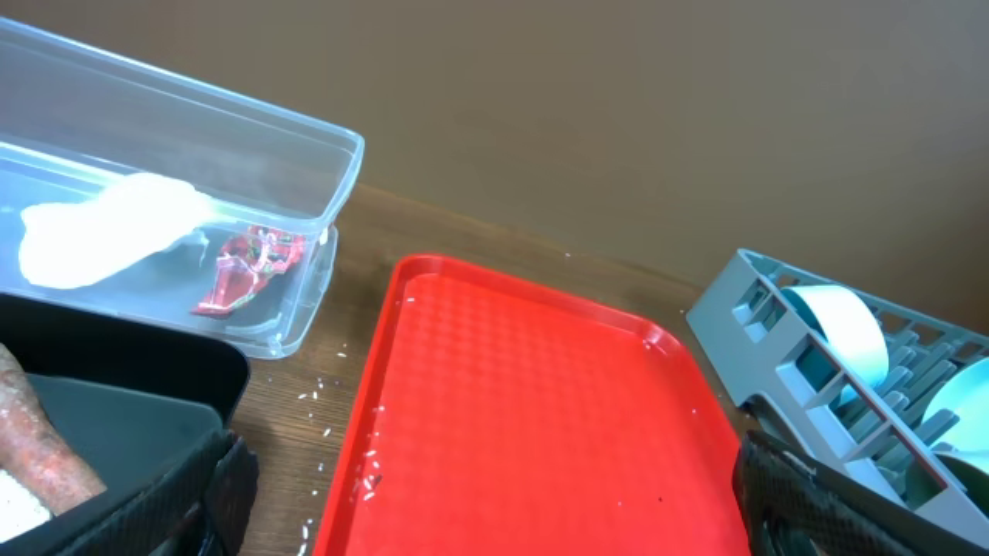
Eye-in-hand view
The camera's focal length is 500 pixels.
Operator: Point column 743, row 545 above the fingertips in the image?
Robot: No
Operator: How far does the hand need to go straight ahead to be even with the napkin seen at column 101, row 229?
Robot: About 20.8 cm
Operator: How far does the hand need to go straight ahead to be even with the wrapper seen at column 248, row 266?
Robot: About 22.3 cm
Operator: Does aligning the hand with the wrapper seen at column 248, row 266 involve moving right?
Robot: No
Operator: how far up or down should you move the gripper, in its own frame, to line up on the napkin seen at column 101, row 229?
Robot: 3.1 cm down
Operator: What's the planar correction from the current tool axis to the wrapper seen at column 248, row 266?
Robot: 16.0 cm to the left, 6.2 cm down
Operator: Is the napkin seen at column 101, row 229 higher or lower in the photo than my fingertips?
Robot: Higher
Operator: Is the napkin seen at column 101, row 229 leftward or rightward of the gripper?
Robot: Left
